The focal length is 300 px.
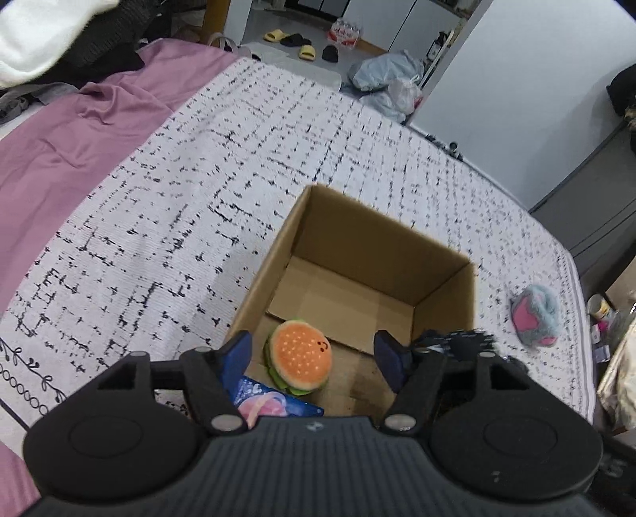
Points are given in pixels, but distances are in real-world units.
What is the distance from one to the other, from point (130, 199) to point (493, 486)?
13.64 inches

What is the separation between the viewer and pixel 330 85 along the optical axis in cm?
139.7

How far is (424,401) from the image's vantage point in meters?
0.067

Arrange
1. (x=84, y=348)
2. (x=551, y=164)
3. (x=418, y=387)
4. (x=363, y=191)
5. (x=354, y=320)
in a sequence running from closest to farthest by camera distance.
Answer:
(x=418, y=387), (x=84, y=348), (x=354, y=320), (x=363, y=191), (x=551, y=164)

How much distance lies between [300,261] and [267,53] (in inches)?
67.13

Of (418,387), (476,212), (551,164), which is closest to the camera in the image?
(418,387)

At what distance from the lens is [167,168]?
1.005ft

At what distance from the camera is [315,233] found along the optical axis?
0.257 meters

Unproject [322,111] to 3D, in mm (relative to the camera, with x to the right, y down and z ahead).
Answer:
(15, -262, 456)

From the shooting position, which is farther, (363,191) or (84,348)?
(363,191)

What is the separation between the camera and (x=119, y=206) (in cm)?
26.1

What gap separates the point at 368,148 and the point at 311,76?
4.203 feet

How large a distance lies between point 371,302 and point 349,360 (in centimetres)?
6.4

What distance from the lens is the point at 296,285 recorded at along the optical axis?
0.272 meters

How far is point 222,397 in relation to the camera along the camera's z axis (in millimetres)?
70

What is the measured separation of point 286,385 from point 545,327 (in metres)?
0.364

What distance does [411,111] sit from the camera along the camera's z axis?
4.313ft

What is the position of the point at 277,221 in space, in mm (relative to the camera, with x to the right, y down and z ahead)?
(-38, -46, 308)

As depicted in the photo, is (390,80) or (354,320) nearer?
(354,320)

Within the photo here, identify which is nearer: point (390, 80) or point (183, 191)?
point (183, 191)

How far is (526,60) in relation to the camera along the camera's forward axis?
0.814 meters

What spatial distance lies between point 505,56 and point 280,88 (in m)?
1.171

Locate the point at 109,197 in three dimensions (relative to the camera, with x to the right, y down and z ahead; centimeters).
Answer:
(-22.6, -7.6, 26.5)
